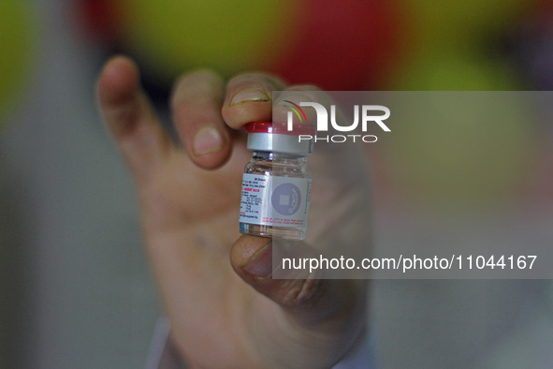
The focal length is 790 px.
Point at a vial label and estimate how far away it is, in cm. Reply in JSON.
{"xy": [275, 200], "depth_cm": 25.7}
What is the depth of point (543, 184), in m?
0.306
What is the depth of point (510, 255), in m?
0.304
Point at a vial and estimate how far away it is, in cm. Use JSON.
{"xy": [276, 183], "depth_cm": 25.8}
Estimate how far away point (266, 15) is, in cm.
31.1
